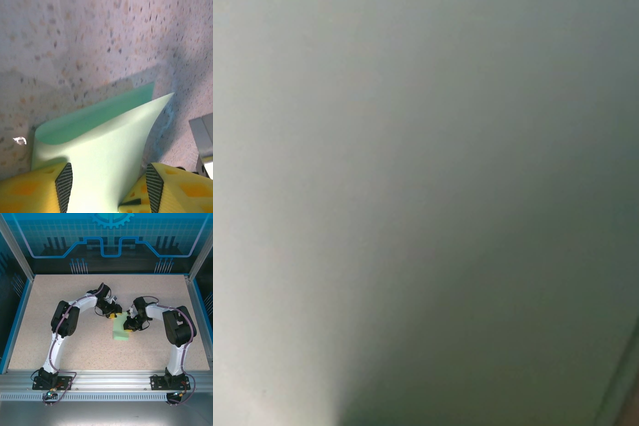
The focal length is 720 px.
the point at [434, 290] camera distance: 73 mm
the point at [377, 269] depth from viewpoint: 76 mm
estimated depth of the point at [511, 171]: 62 mm
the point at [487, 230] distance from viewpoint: 66 mm
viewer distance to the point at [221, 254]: 89 mm
